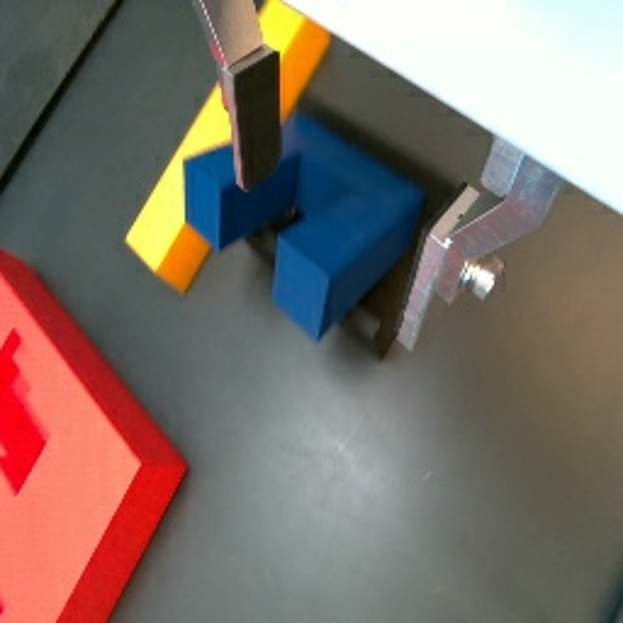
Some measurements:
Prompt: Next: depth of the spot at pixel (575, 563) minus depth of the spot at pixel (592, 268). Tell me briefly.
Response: Estimated -1.2 inches.

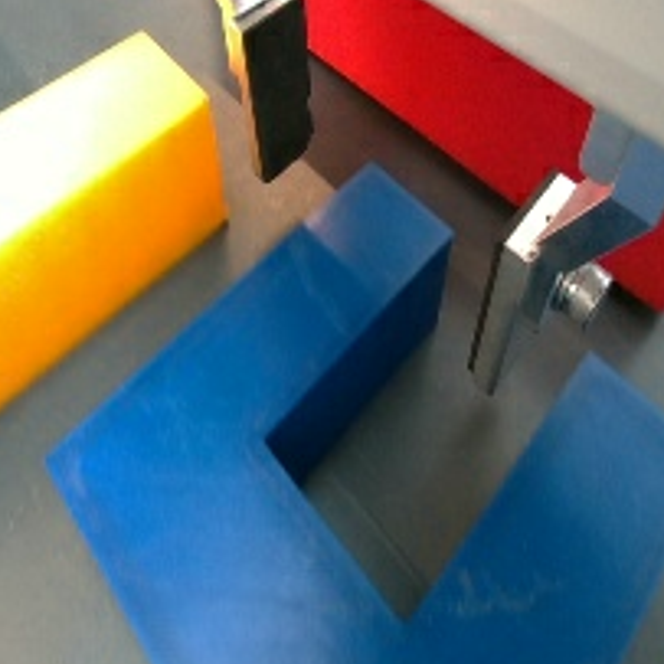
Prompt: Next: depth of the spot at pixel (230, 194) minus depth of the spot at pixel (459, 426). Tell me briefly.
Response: Estimated 1.7 inches.

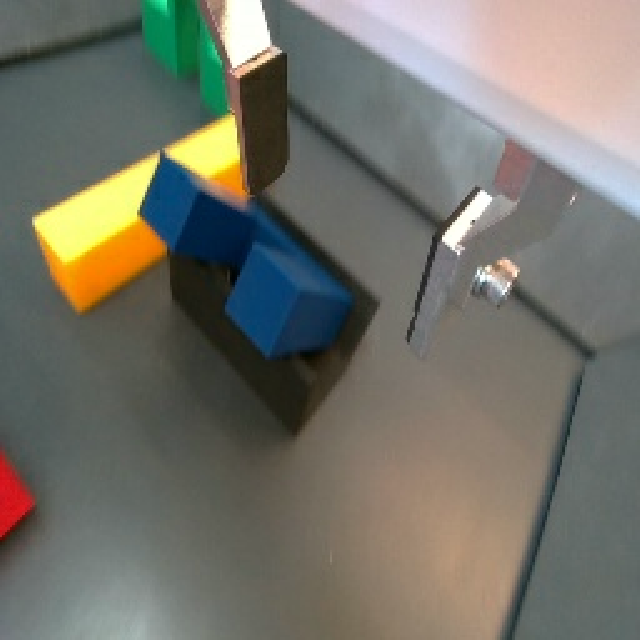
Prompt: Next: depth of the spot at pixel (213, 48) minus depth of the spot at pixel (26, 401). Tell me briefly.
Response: Estimated 5.8 inches.

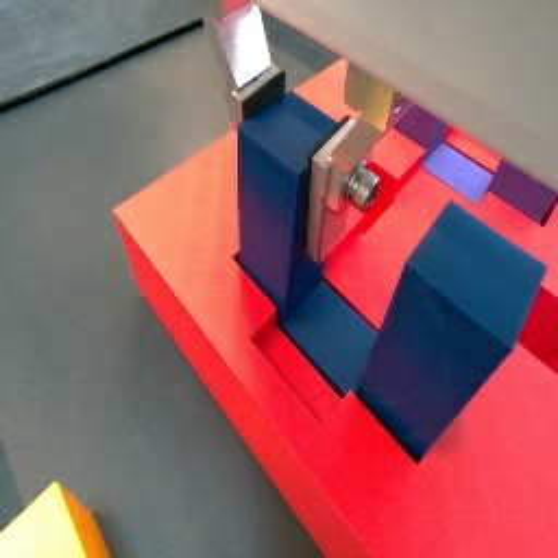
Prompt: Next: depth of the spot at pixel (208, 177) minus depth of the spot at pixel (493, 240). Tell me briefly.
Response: Estimated 3.6 inches.

